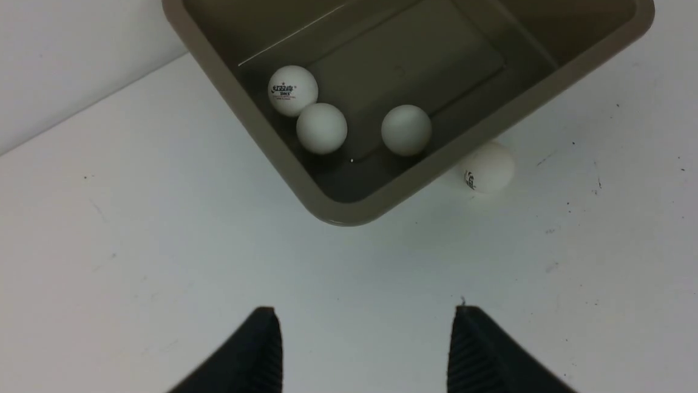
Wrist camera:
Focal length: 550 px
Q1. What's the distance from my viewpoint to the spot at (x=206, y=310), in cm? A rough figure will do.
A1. ~39 centimetres

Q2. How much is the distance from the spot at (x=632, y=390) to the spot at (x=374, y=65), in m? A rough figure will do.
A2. ~0.33 metres

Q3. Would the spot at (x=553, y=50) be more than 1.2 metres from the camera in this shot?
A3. no

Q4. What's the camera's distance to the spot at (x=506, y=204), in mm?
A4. ~441 millimetres

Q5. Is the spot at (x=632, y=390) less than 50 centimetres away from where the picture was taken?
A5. yes

